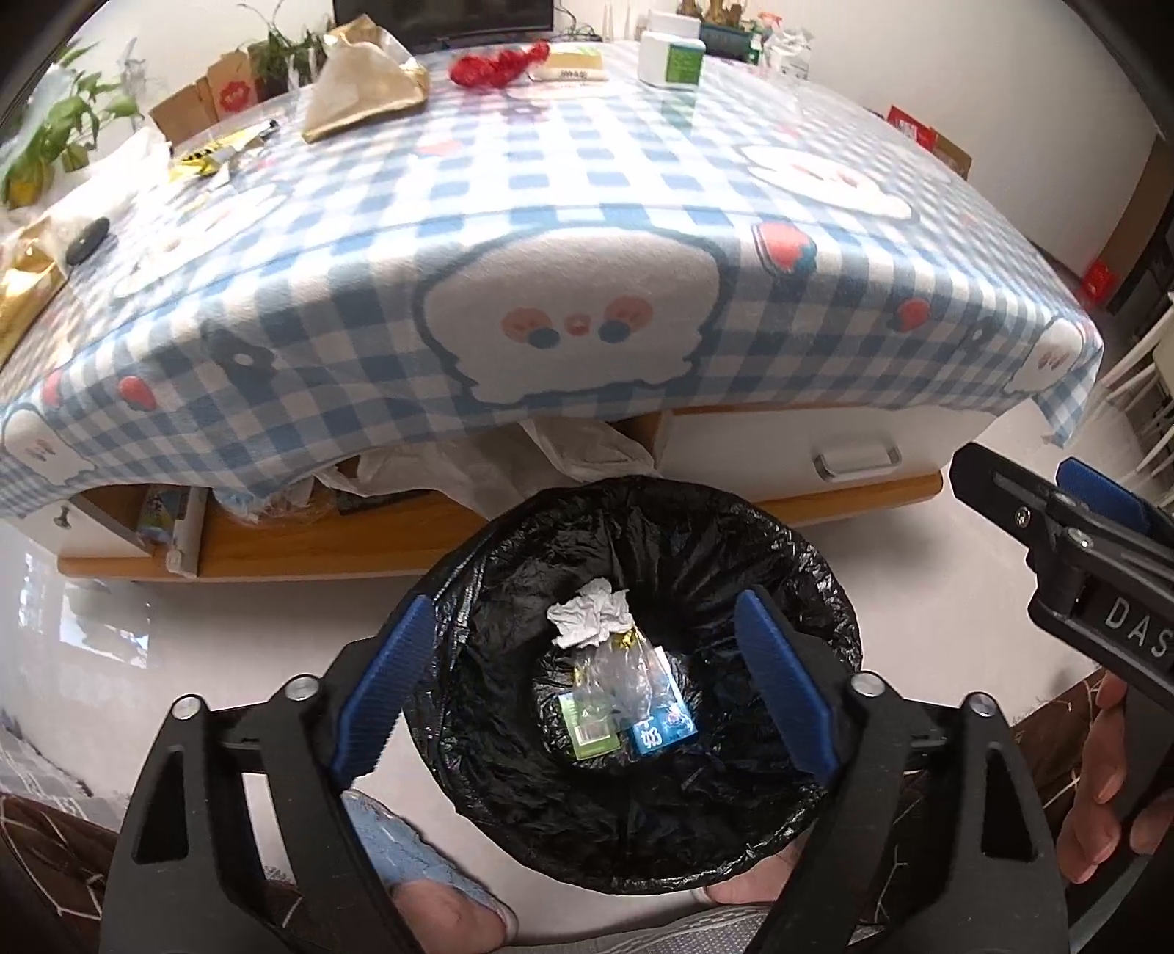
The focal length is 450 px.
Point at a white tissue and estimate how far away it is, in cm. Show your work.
Position in the image: (596, 614)
Opposite edges: (558, 629), (626, 597)
Span in pixels = sqrt((626 - 558)^2 + (629 - 597)^2) = 75 px
Physical span ≈ 7.1 cm
Distance = focal length * physical span / span in pixels = 450 * 7.1 / 75 = 42.6 cm
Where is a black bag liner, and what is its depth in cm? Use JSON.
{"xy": [695, 813], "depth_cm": 27.1}
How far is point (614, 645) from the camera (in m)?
0.40
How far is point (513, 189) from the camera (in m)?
0.14
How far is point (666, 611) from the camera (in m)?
0.46
